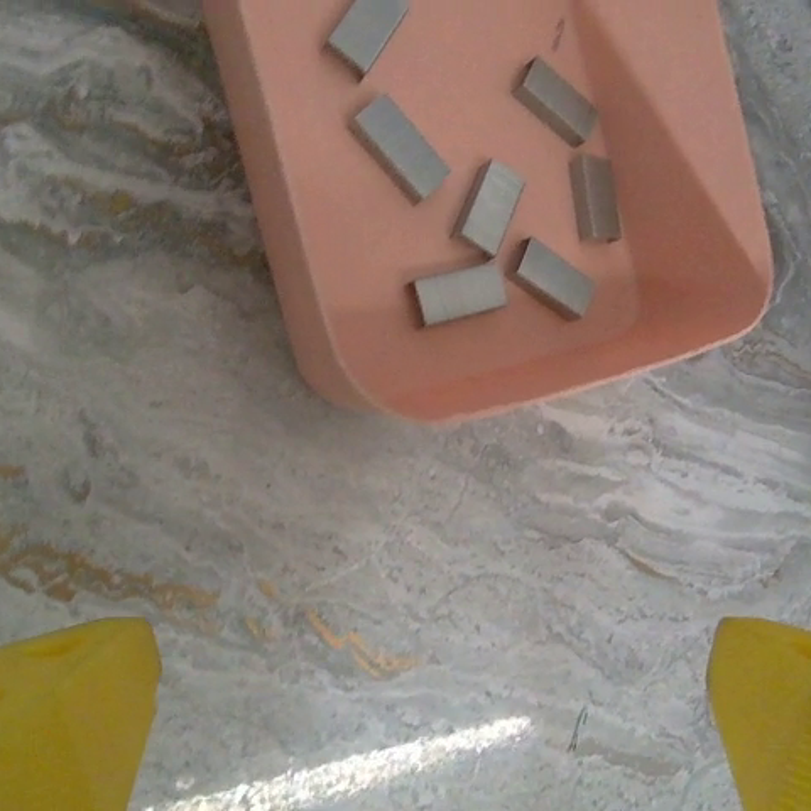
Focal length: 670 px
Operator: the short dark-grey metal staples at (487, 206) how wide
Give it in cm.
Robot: I'd put it at 1.2 centimeters.
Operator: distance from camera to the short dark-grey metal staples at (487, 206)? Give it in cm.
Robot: Looks like 18.3 centimeters.
